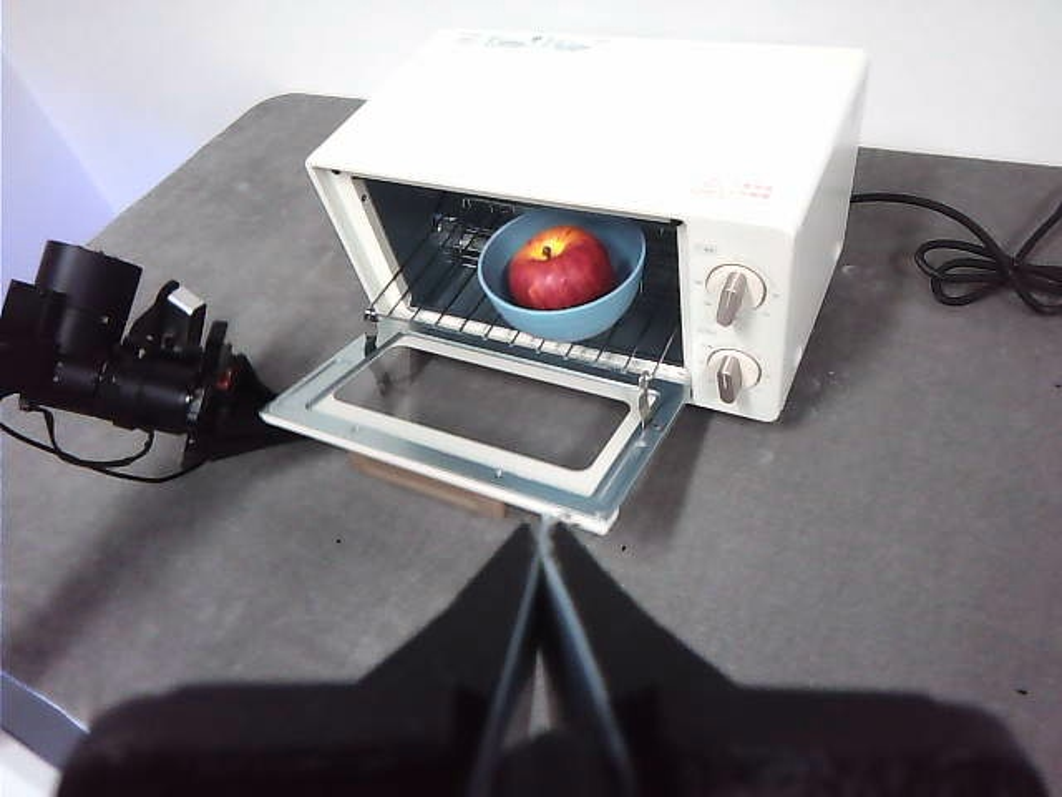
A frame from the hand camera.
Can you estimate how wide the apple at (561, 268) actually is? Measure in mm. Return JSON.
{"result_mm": 77}

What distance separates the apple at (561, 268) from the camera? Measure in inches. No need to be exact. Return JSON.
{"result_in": 21}

